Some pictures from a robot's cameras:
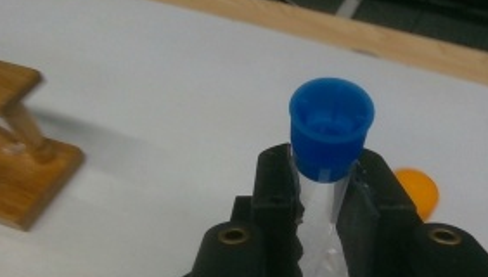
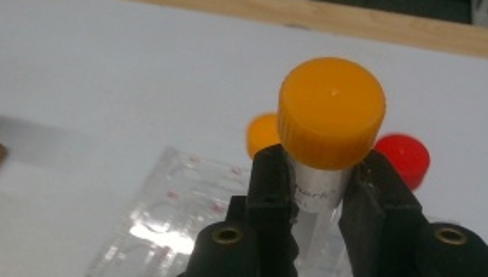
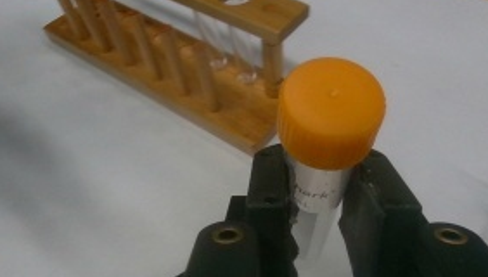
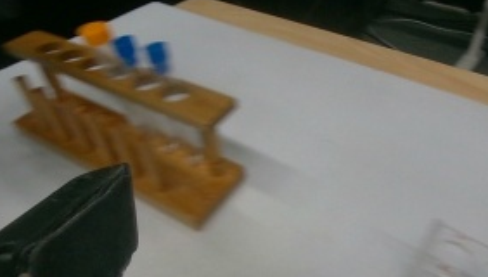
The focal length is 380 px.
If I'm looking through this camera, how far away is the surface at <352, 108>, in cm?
Looks like 39.9 cm.

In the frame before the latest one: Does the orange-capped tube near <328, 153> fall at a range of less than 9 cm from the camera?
yes

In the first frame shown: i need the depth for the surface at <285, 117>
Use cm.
Its depth is about 33.4 cm.

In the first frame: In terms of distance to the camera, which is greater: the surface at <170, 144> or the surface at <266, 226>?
Looks like the surface at <170, 144>.

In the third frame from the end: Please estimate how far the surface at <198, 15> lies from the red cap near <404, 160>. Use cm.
I get 35.5 cm.

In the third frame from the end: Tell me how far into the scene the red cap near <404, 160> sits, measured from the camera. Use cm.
Somewhere near 12.6 cm.

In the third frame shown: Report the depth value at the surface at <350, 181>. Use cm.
Estimated at 8.4 cm.

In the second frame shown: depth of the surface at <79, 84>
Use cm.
Somewhere near 36.0 cm.

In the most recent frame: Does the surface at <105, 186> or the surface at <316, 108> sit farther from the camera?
It's the surface at <316, 108>.

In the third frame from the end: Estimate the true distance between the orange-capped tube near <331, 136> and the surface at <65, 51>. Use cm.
About 39.7 cm apart.

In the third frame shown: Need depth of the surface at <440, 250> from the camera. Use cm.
Somewhere near 6.2 cm.

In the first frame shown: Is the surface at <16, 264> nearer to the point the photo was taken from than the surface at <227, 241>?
no

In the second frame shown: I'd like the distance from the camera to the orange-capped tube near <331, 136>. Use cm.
Roughly 5.6 cm from the viewpoint.

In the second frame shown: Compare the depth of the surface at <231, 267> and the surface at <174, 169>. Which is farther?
My answer is the surface at <174, 169>.

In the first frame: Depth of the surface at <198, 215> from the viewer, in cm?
26.8 cm or so.

